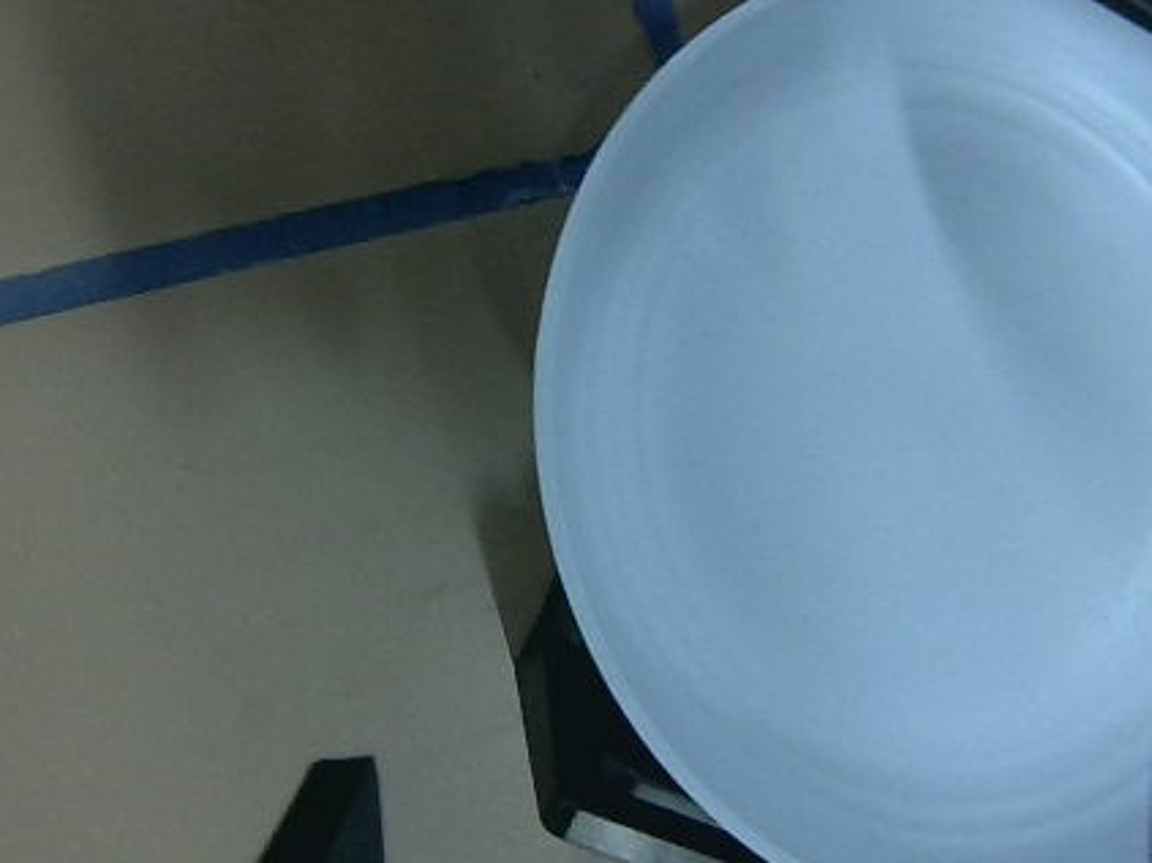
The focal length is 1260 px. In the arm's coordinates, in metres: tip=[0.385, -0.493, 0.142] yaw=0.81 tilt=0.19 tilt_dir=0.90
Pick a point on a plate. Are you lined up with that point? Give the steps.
Plate: pixel (968, 428)
Going straight down, the gripper lands at: (636, 574)
Gap right in the picture ≈ 0.085 m
Gap up in the picture ≈ 0.020 m
Picture right, in the arm's axes = (cos(yaw), sin(yaw)) = (cos(0.81), sin(0.81)) = (0.689, 0.724)
Picture up, in the arm's axes = (-sin(yaw), cos(yaw)) = (-0.724, 0.689)
Move = gap right · picture right + gap up · picture up = 0.085 · (0.689, 0.724) + 0.020 · (-0.724, 0.689) = (0.044, 0.075) m
Goal = tip + move = (0.385, -0.493) + (0.044, 0.075) = (0.429, -0.418) m
Distance to move = √(0.044² + 0.075²) = 0.087 m
Lined up (within 0.02 m)? 0.087 ≥ 0.02, so no
